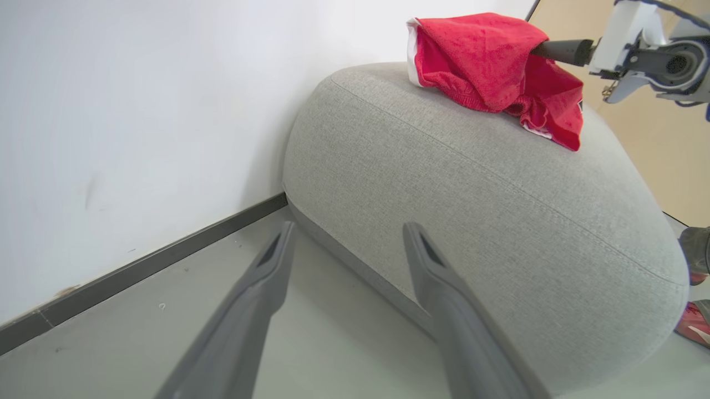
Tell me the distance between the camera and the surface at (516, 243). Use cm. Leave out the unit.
29.3
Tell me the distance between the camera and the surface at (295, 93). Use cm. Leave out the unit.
46.2
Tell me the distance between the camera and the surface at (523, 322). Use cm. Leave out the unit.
30.8
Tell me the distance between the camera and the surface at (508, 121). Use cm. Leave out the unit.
35.3
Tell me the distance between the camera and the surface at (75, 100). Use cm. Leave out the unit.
24.0
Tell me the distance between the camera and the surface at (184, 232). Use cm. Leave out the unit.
45.5
